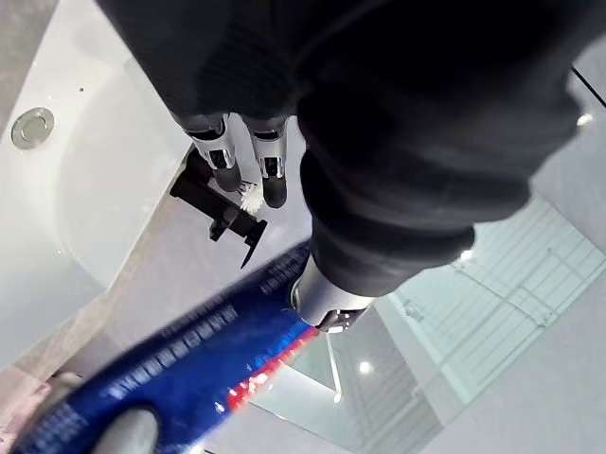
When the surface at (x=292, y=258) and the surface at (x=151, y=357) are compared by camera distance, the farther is the surface at (x=292, y=258).
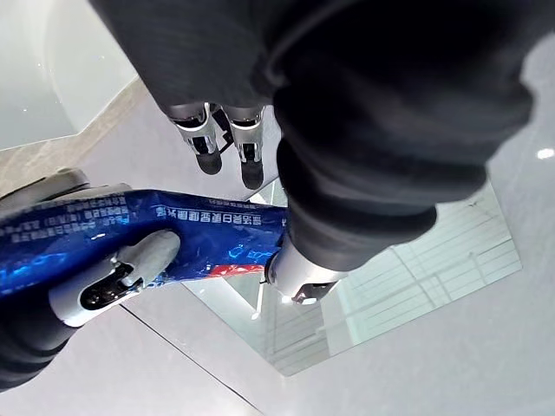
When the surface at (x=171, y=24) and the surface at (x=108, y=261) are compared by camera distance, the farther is the surface at (x=108, y=261).
